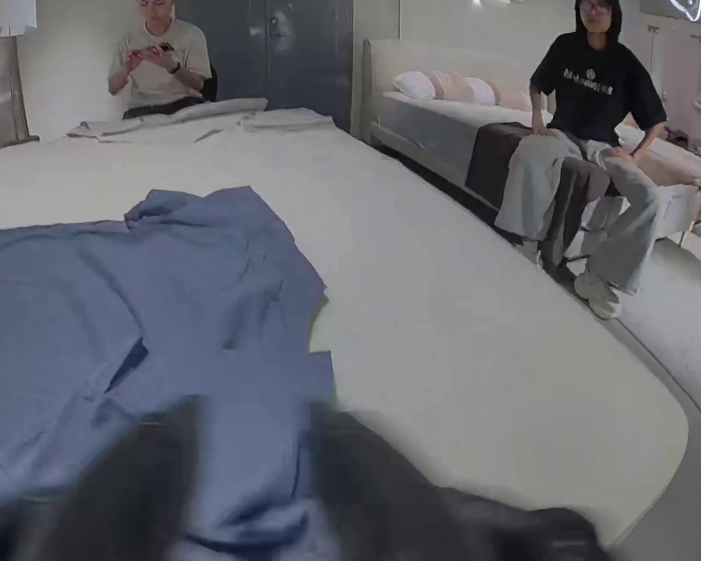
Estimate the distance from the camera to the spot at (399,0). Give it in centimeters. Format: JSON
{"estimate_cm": 250.5}
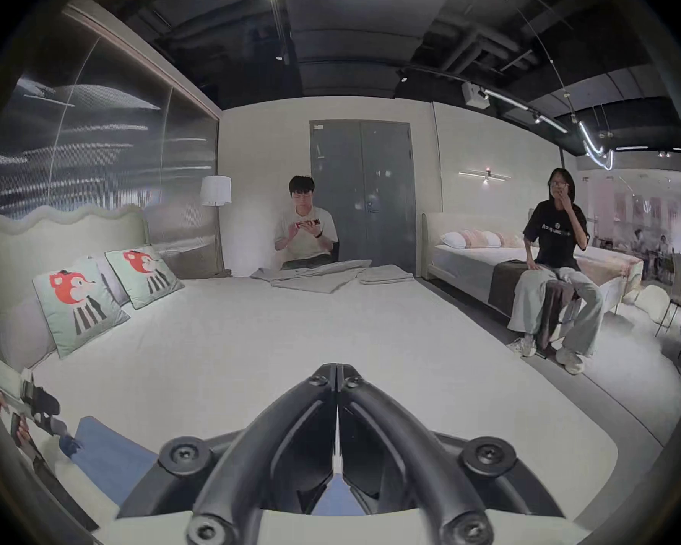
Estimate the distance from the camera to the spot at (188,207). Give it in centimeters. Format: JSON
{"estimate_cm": 201.4}
